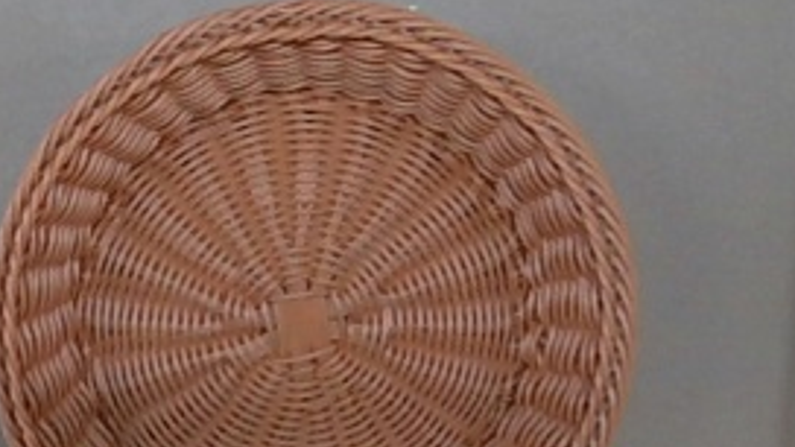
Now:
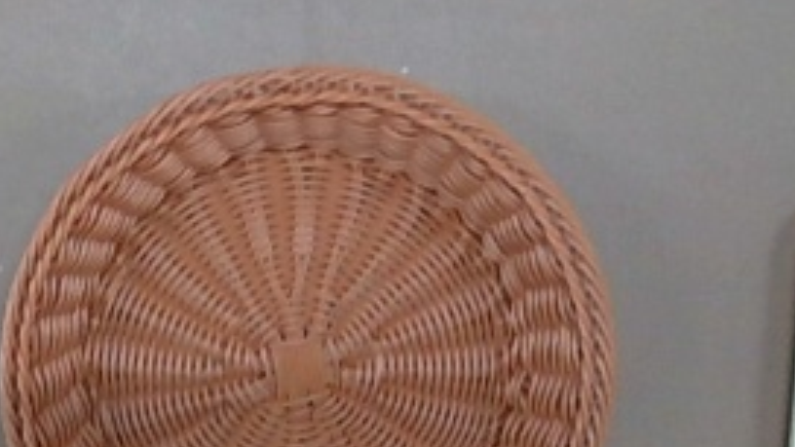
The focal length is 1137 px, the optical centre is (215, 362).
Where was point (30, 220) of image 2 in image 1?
[17, 168]
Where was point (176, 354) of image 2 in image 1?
[172, 309]
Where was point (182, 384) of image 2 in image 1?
[179, 340]
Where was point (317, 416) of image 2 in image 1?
[321, 374]
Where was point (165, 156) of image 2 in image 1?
[158, 96]
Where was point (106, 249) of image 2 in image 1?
[98, 198]
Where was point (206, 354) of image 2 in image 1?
[203, 309]
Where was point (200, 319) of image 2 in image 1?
[197, 272]
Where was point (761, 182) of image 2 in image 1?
[792, 124]
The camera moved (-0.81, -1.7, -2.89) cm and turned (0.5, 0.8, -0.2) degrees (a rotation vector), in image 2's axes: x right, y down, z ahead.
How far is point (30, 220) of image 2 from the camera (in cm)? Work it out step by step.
Match in image 1: (17, 168)
Lens distortion: small
With the camera's turn undone = (17, 168) rotated by (-0.5, -0.8, 0.2) degrees = (2, 177)
Shift in y = 177 − 220 = -43 px
Pixels from centre = 177 − 362 = -185 px
Depth = (focal length × move down − pixels from centre × move ahead) / shift = (1137 × (-1.7) − (-185) × (-2.89)) / (-43) = (-1932.9 − 534.65) / (-43) = -2467.55 / (-43) = 57.4 cm
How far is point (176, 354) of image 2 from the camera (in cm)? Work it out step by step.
Match in image 1: (172, 309)
Lens distortion: small
With the camera's turn undone = (172, 309) rotated by (-0.5, -0.8, 0.2) degrees = (156, 319)
Shift in y = 319 − 354 = -35 px
Pixels from centre = 319 − 362 = -43 px
Depth = (focal length × move down − pixels from centre × move ahead) / shift = (1137 × (-1.7) − (-43) × (-2.89)) / (-35) = (-1932.9 − 124.27) / (-35) = -2057.17 / (-35) = 58.8 cm
